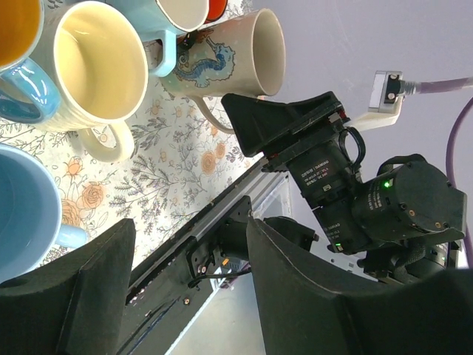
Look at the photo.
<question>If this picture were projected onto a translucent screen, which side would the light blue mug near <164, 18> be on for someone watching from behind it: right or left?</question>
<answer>Right.</answer>
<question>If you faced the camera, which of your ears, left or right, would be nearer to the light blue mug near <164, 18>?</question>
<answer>Right.</answer>
